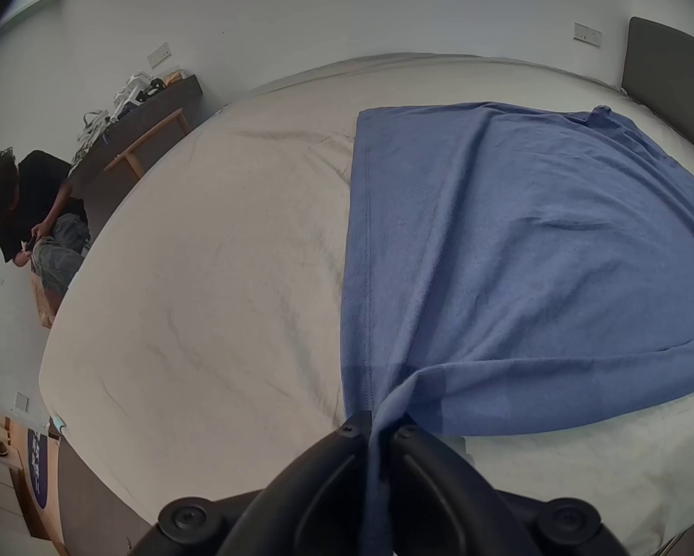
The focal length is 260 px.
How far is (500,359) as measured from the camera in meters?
0.123

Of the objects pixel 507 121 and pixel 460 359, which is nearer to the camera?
pixel 460 359

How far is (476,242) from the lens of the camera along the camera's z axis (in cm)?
18.5

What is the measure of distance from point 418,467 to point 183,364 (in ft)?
0.690

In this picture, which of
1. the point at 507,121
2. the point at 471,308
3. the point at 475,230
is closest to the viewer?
the point at 471,308

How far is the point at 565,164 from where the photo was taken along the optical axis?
0.231 m

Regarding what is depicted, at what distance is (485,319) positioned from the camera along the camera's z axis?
14.2cm

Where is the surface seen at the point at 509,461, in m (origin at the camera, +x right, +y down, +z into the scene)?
(0.086, 0.099, 0.097)

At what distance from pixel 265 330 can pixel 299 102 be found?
25.47 inches

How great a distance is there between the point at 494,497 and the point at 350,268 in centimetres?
17.5

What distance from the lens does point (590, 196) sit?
0.193 m

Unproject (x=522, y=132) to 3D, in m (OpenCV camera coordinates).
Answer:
(0.252, -0.227, 0.291)

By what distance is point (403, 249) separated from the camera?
0.654ft

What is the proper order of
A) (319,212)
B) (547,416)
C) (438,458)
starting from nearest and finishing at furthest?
(438,458)
(547,416)
(319,212)

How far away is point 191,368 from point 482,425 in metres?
0.217

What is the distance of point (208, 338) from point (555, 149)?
18.42 inches

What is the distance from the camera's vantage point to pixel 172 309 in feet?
0.770

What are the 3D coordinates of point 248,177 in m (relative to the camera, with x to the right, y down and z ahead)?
(-0.148, -0.151, 0.358)

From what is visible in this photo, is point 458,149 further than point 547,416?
Yes

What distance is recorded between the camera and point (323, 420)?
141mm

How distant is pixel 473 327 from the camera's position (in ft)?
0.465

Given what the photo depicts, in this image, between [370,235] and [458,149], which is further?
[458,149]

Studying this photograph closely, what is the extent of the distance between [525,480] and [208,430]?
8.29 inches
